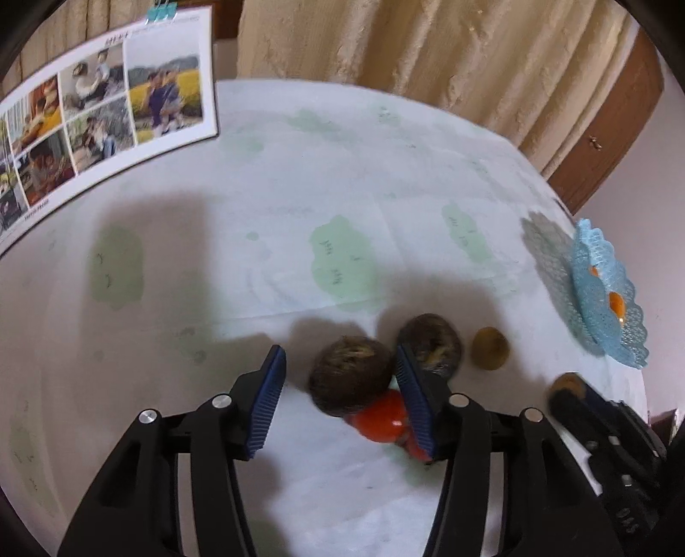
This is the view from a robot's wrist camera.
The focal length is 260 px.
- Can you see whether the red fruit at x=381, y=417 or pixel x=158, y=196 is farther from the camera? Answer in a sentence.
- Depth comparison of the red fruit at x=381, y=417 and pixel x=158, y=196: the farther is pixel x=158, y=196.
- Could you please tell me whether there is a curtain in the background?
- Yes, there is.
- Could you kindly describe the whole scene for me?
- A black gripper with two ribbed fingertips reaches over a table covered with a white cloth that has pale green patches. Dark brown, red and yellowish-brown round items lie near the fingers, and a light blue dish with orange items sits to the right. A sheet of photos stands at the upper left, with beige curtains and brown wood behind the table.
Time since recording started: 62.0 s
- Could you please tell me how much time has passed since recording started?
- 62.0 seconds have passed since recording started.
- Determine whether the yellow-brown fruit at x=490, y=348 or the dark brown fruit at x=351, y=375 is closer to the camera. Answer in a sentence.
- Of the yellow-brown fruit at x=490, y=348 and the dark brown fruit at x=351, y=375, the shallower in depth is the dark brown fruit.
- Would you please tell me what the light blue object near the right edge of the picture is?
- It is a light blue dish with a scalloped, lacy-looking rim.
